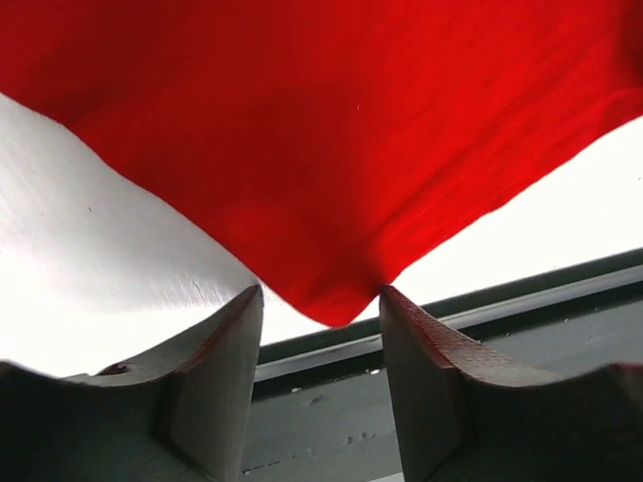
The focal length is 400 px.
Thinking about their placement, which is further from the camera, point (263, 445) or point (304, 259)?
point (263, 445)

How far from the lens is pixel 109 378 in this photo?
2.54 inches

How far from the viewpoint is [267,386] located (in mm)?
197

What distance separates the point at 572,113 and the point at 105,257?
156 millimetres

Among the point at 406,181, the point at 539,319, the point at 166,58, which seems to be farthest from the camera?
the point at 539,319

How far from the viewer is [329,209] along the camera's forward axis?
0.128 metres

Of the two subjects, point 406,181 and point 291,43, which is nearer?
point 291,43

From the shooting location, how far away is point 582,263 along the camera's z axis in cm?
17.6

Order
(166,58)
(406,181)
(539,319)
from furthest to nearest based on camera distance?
(539,319), (406,181), (166,58)

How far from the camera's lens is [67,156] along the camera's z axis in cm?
10.5

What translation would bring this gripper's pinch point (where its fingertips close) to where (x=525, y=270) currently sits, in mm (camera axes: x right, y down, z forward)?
(94, -7, 22)

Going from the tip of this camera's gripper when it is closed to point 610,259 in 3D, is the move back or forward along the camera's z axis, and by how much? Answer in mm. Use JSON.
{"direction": "forward", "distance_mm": 29}

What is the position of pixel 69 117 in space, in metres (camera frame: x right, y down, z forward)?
(-0.061, -0.033, 0.098)

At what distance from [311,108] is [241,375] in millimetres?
75

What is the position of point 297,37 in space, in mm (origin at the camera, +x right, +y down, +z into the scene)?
(-4, -51, 94)

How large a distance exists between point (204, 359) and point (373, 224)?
0.078 m

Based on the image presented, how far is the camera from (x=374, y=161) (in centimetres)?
12.0

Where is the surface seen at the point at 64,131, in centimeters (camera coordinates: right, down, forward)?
(-6.4, -3.0, 10.1)

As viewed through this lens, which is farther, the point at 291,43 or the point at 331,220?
the point at 331,220

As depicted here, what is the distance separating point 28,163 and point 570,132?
162 millimetres

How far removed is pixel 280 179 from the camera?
117mm

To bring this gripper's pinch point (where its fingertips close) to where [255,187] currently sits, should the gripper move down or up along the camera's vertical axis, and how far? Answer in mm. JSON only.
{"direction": "up", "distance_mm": 35}

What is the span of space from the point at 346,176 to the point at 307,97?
1.07 inches

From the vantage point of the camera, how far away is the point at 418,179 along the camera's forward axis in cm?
12.9

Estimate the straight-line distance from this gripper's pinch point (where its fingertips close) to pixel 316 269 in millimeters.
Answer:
10

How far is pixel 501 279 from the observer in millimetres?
173

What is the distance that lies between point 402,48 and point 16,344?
16.5 centimetres
